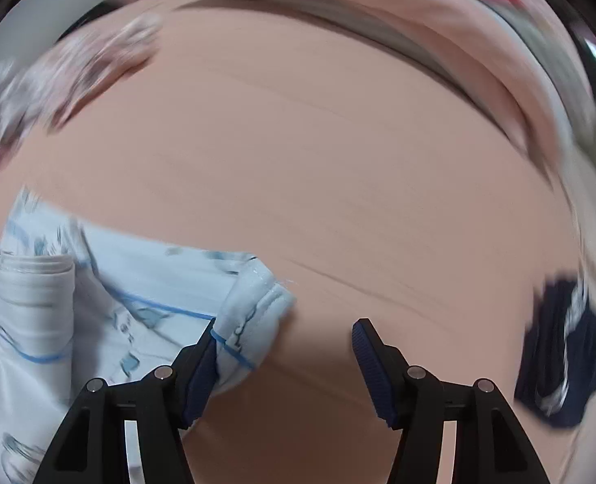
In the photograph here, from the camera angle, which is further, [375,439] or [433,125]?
[433,125]

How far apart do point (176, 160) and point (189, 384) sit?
5.87 inches

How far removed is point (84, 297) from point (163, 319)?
0.05 metres

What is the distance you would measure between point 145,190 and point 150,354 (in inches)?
4.19

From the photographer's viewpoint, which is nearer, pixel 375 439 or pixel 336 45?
pixel 375 439

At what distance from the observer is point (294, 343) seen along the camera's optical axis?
121mm

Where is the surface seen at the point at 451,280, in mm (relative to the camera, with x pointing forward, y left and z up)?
(152, -109, -26)

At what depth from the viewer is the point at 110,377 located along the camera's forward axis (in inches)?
3.34

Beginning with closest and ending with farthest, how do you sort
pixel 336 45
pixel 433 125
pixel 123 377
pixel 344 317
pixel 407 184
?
pixel 123 377
pixel 344 317
pixel 407 184
pixel 433 125
pixel 336 45

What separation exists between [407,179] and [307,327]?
13.8 cm

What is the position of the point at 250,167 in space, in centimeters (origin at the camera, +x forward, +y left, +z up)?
(16.3, 3.2, 5.1)

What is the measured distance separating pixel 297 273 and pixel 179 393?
3.56 inches

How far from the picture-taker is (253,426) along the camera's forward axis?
99 mm

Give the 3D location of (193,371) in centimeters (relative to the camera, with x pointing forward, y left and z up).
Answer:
(6.8, 3.4, -4.1)

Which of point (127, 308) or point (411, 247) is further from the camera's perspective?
point (411, 247)

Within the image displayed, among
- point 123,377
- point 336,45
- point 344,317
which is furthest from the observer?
point 336,45

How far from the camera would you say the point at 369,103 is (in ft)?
0.74

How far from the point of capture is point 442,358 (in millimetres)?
128

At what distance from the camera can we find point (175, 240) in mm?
133

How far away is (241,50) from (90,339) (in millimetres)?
337

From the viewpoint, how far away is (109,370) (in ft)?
0.28

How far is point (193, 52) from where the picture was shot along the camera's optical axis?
0.24m

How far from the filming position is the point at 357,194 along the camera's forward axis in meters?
0.17
